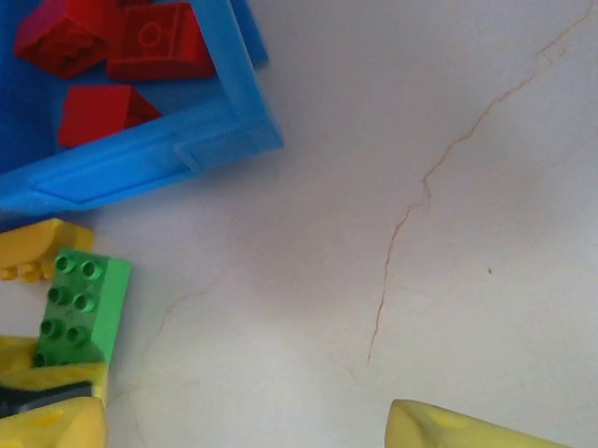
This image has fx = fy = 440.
As viewed by the camera, the yellow lego at 23,253 sits, relative to the gripper fingers, on the left.
Horizontal side of the fingertips where the green lego at 80,325 appears: left
To line up with the red lego at 158,43, the gripper should sidestep left.
the on-screen vertical direction for getting the red lego at 158,43 to the yellow lego at 23,253 is down
Vertical direction in the photo, the green lego at 80,325 to the yellow lego at 23,253: up.
